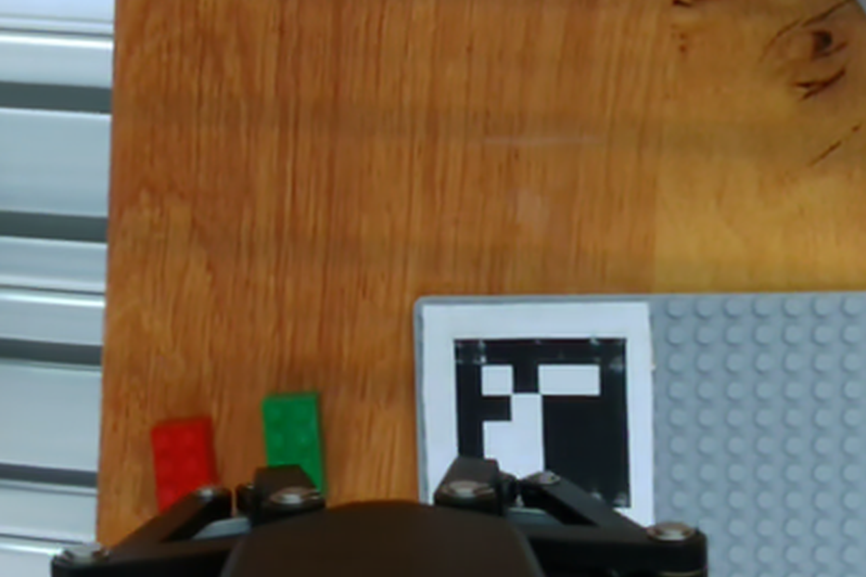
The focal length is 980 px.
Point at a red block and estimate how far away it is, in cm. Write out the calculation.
Location: (183, 458)
Opposite edges: (153, 466), (216, 459)
Span in pixels = sqrt((216 - 153)**2 + (466 - 459)**2) = 63 px
Real span ~ 1.9 cm
Depth = focal length * real span / span in pixels = 980 * 1.9 / 63 = 29.6 cm
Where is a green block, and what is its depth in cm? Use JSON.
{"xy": [296, 437], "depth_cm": 28.8}
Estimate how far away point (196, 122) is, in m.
0.295
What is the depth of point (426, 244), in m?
0.291
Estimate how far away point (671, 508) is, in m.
0.287
